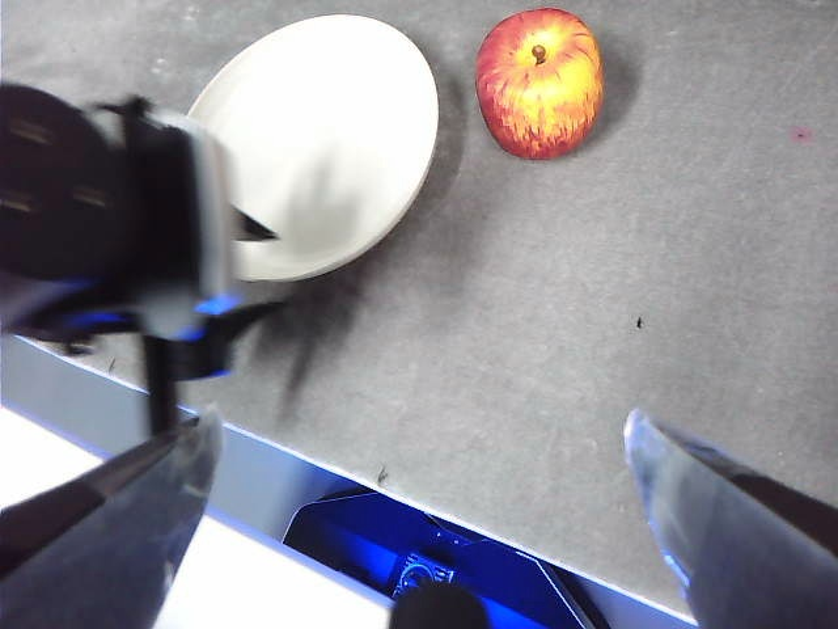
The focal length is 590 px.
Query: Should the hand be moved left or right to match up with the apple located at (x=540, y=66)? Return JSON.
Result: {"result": "right"}
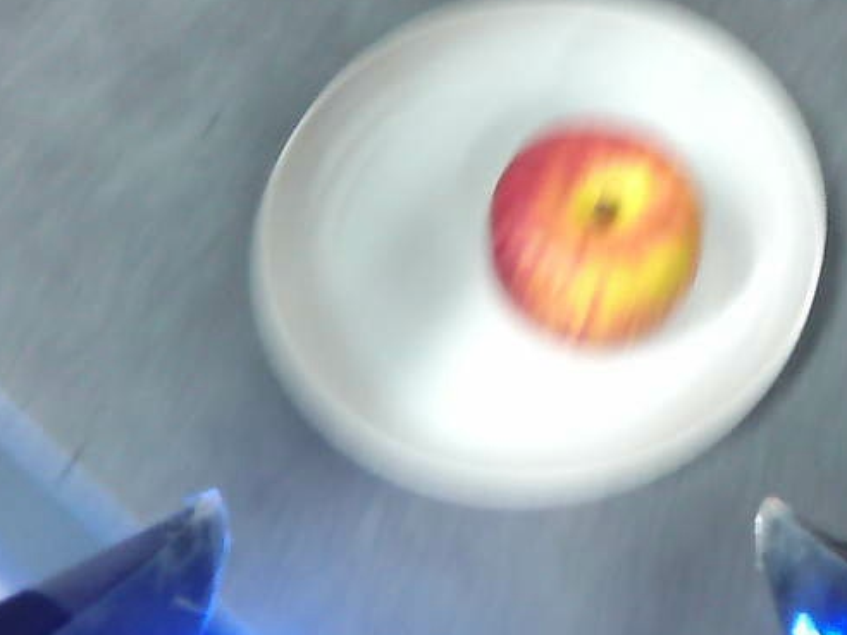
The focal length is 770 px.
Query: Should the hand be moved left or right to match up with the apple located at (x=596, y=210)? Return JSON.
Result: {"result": "right"}
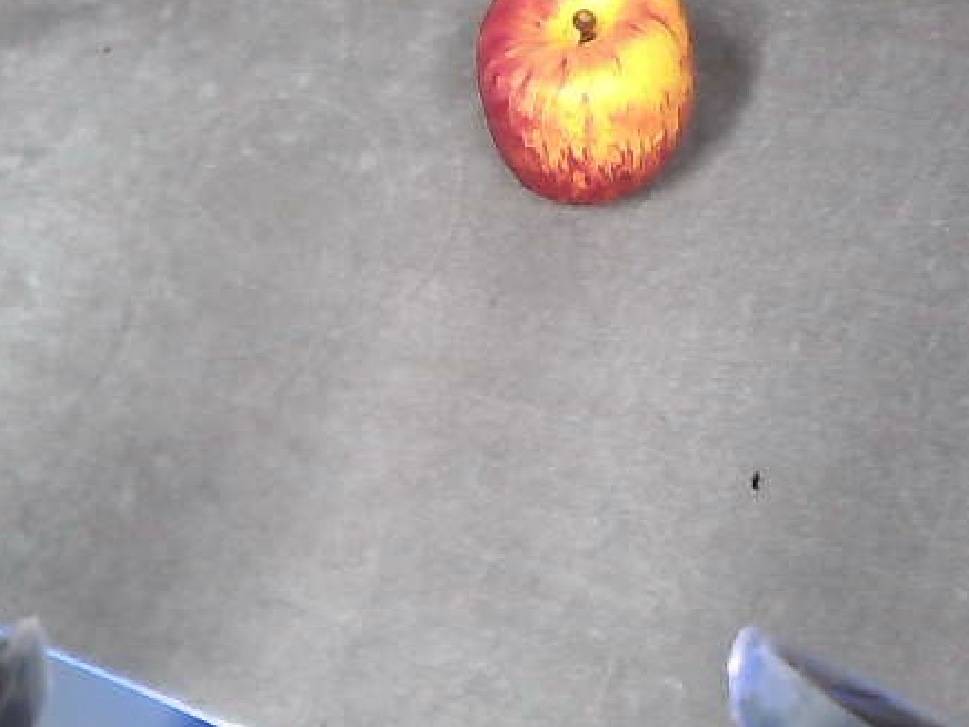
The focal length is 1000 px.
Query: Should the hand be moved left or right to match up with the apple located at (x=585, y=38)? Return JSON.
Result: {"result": "right"}
